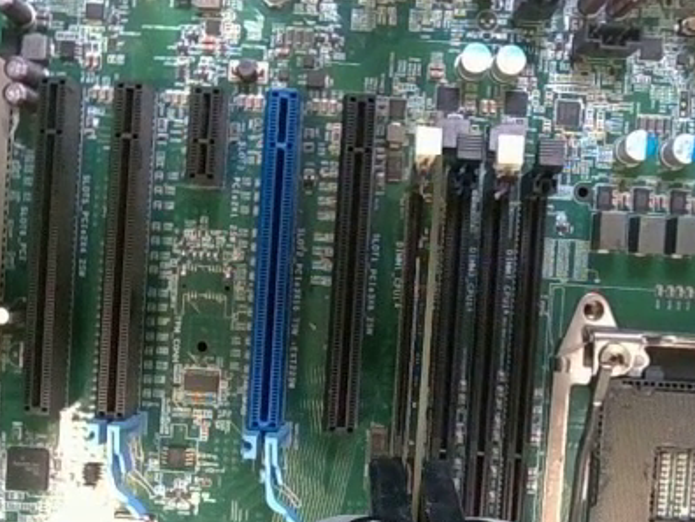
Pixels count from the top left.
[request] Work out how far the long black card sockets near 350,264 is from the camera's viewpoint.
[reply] The distance between the camera and the long black card sockets near 350,264 comes out to 18.6 cm.
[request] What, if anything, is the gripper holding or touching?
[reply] A thin upright memory module
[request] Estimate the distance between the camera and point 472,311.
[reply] From the viewpoint of this photo, point 472,311 is 18.8 cm away.
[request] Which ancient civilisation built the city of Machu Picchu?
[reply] The Inca
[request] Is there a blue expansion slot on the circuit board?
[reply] Yes
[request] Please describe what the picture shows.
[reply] The picture shows a green computer motherboard with black and blue expansion slots, memory slots and part of a processor socket, with dark gripper fingers at the bottom edge.
